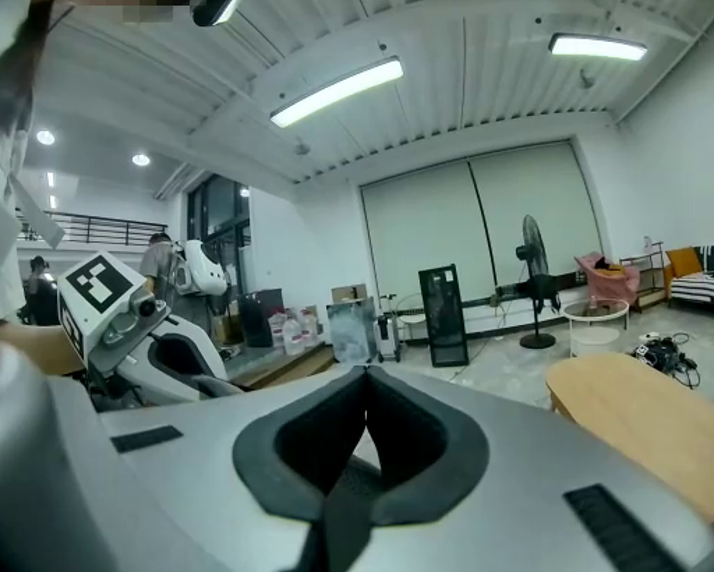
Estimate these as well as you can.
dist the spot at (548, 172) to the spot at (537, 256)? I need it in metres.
Straight line: 1.632 m.

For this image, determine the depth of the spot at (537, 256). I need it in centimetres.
It's 183.0 cm away.

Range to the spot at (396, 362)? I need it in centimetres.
253.1 cm.

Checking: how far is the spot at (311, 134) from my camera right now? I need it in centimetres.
I'd say 225.4 cm.

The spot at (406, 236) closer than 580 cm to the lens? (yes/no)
Yes

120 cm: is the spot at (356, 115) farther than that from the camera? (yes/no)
Yes

